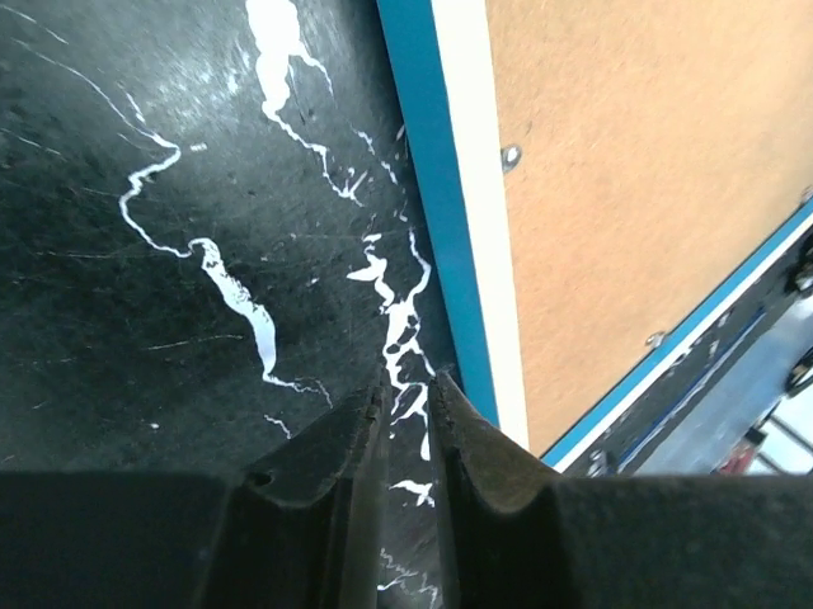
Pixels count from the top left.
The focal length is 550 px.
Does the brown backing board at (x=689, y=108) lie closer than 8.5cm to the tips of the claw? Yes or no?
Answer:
no
